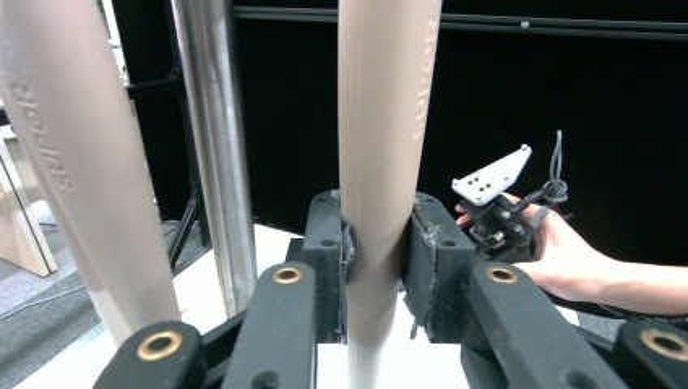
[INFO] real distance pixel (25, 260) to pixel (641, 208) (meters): 2.26
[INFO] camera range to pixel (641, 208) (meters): 1.01
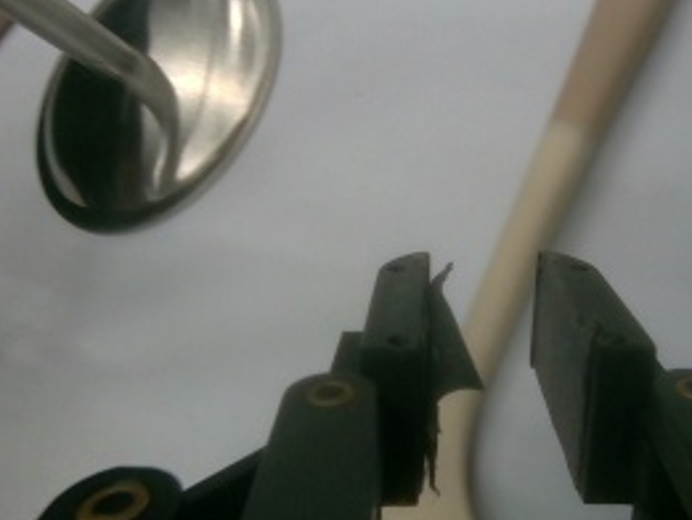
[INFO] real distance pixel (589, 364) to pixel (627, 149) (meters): 0.13
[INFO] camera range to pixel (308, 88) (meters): 0.25
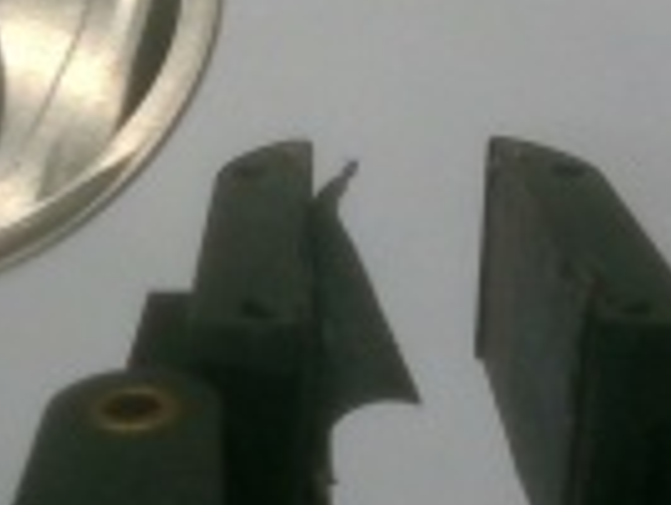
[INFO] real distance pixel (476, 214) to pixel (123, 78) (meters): 0.10
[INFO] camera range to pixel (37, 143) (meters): 0.27
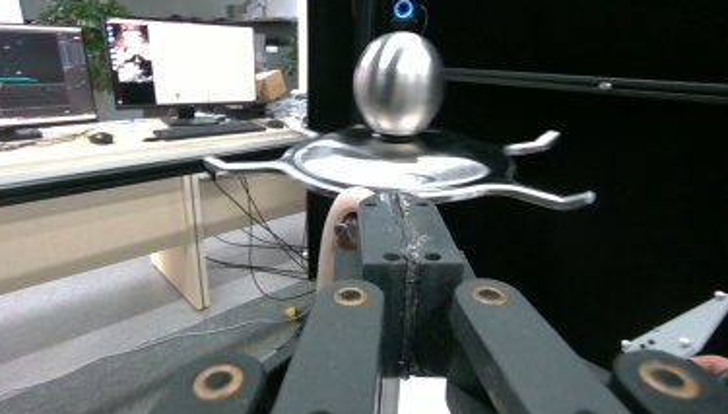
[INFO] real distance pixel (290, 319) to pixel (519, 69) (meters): 1.28
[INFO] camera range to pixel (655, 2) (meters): 0.93
